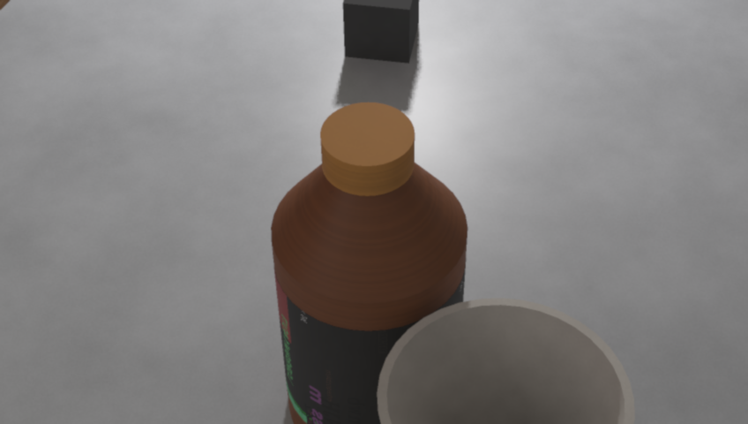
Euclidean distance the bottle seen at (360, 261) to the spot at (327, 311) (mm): 22
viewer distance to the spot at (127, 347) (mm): 498
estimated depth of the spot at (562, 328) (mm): 391
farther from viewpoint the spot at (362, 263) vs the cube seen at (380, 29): cube seen at (380, 29)
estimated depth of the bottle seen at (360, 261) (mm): 383
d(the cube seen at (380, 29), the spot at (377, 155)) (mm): 255
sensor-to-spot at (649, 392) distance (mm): 479
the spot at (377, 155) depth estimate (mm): 370
